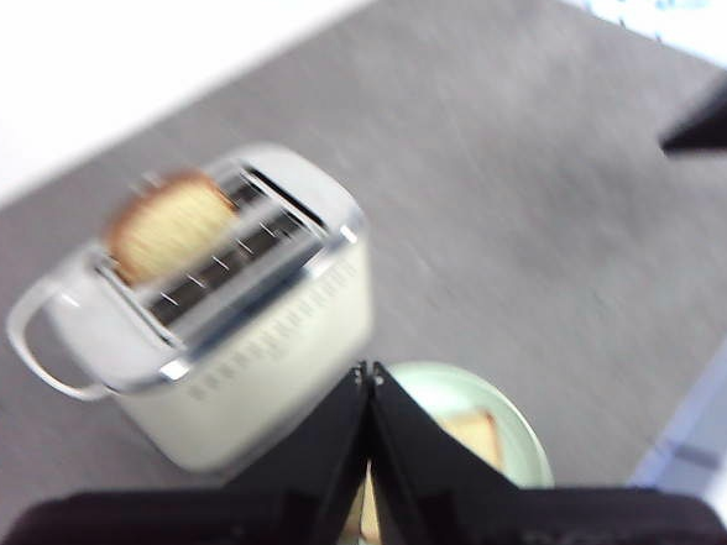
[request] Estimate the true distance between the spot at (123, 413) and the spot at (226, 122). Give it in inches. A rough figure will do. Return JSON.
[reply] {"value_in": 18}
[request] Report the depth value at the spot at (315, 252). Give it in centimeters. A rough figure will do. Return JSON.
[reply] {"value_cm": 45}
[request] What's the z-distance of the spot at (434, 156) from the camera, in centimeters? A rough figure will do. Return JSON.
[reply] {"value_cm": 78}
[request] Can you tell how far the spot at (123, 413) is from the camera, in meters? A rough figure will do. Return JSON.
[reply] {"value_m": 0.57}
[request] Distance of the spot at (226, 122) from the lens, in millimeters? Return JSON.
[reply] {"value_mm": 842}
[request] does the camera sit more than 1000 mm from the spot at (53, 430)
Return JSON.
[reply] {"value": false}
